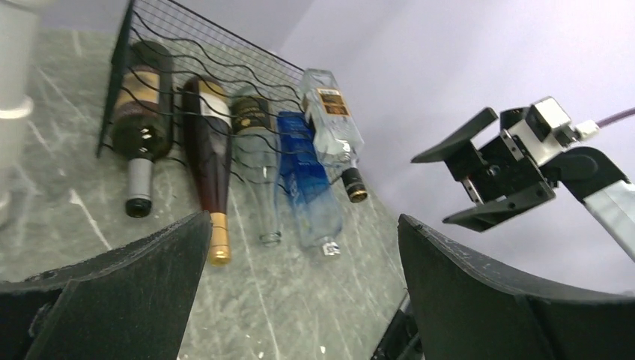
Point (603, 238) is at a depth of 26 in.
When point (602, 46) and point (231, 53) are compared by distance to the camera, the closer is point (602, 46).
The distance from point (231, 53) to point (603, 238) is 36 in.
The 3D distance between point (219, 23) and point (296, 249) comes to 20 in.
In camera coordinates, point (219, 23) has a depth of 28 in.
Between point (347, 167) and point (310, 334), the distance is 10 in.
